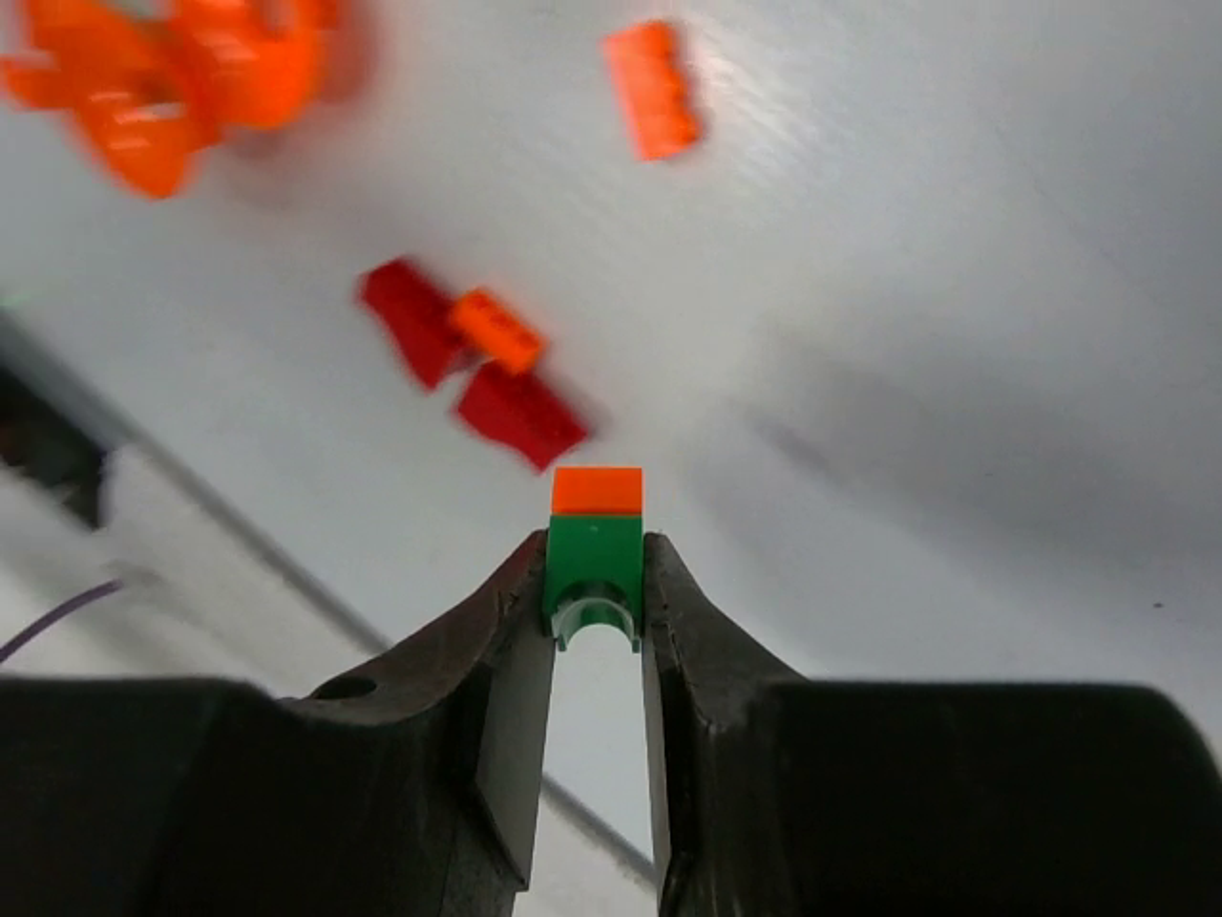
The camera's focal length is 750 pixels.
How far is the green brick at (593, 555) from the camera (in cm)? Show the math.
Physical size ~ 1.8 cm
Endpoints: (593, 516), (593, 623)
Size in pixels = 623 - 516 = 107 px
Distance from the camera = focal length * physical size / size in pixels = 750 * 1.8 / 107 = 12.6 cm
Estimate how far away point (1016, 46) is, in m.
0.122
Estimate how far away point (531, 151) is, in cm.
17.1
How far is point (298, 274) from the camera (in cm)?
22.8
